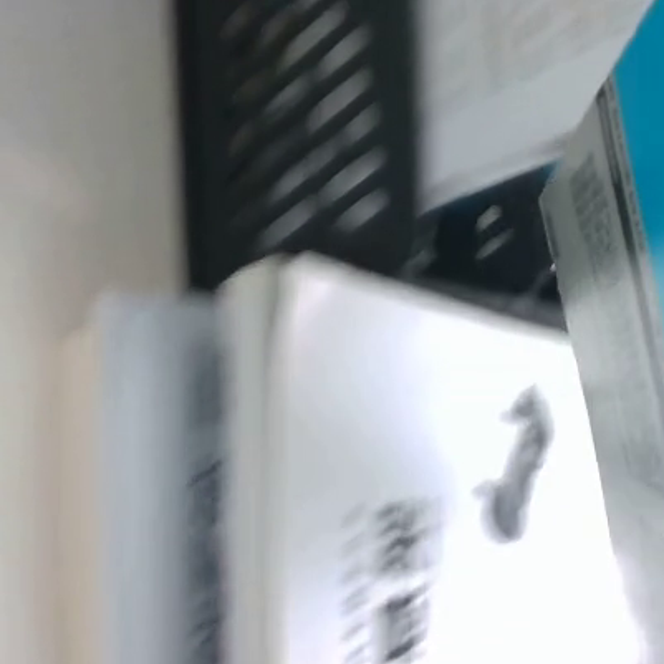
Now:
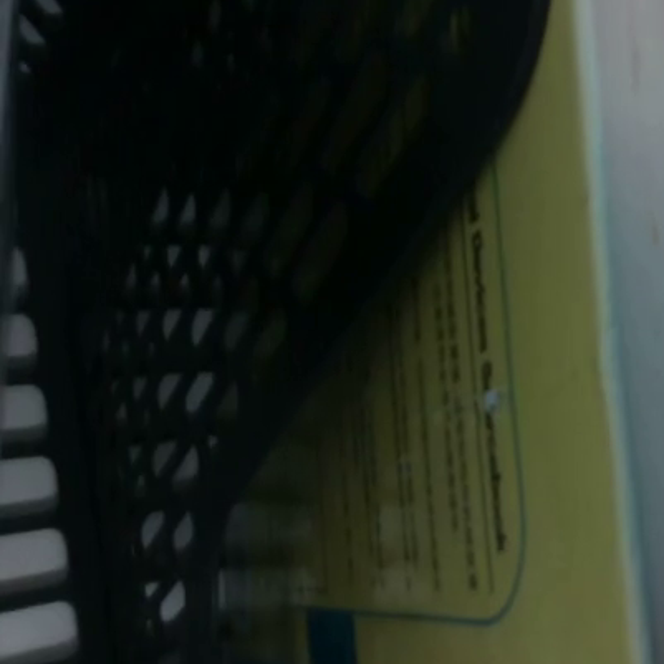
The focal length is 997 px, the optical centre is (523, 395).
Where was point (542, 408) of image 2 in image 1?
out of view
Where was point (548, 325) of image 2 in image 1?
out of view
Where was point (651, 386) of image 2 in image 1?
out of view
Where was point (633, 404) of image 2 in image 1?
out of view
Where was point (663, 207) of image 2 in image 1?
out of view
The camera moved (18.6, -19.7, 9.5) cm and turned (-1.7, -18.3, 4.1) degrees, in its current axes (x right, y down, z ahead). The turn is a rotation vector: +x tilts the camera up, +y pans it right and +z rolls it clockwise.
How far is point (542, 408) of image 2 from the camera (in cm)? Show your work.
In image 1: out of view, so can't triangulate
Estimated depth ≈ 14.2 cm
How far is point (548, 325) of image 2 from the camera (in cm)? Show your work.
In image 1: out of view, so can't triangulate
Estimated depth ≈ 13.8 cm
